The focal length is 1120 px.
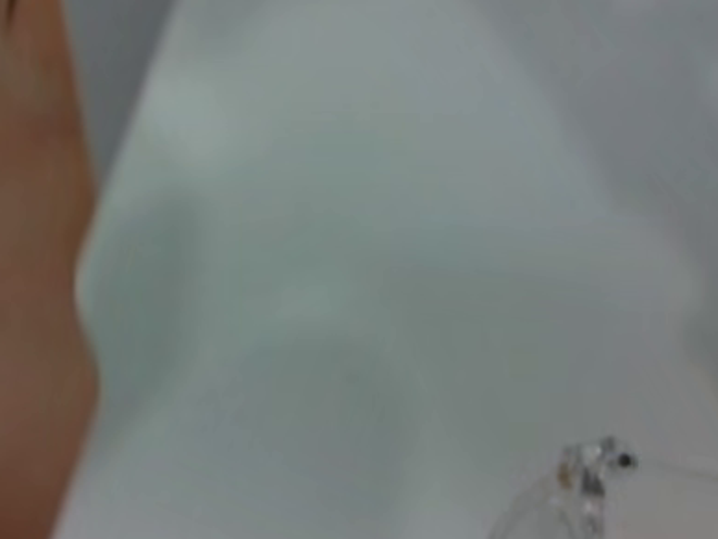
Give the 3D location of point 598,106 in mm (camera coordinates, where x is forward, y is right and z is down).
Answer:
(521, 108, -74)

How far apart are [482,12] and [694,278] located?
19.8cm

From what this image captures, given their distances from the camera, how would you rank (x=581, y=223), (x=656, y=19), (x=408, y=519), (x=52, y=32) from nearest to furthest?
(x=408, y=519) < (x=581, y=223) < (x=656, y=19) < (x=52, y=32)

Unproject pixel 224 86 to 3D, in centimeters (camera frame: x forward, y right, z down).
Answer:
(51.6, -6.2, -8.4)

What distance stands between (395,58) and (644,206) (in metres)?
0.144

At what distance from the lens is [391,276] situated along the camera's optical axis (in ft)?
1.421

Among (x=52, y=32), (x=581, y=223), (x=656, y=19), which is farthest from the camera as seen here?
(x=52, y=32)

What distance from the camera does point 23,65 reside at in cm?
183.7

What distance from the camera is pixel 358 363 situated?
40.0 centimetres

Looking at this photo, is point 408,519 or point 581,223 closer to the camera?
point 408,519

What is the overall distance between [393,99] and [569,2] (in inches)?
4.83

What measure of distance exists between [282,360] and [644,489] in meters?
0.129

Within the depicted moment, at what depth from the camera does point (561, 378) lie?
40.2 centimetres

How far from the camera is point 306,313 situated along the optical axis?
1.363 ft

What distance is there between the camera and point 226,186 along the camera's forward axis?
46.3cm

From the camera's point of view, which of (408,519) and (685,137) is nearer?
(408,519)

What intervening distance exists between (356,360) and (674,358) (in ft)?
0.375

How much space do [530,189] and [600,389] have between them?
10.7 cm

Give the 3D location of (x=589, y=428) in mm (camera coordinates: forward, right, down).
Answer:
(387, 78, 54)

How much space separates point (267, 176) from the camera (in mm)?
469

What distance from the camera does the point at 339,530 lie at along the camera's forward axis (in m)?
0.352

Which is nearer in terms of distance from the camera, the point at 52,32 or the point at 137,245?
the point at 137,245

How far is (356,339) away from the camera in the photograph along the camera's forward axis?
40.8 cm
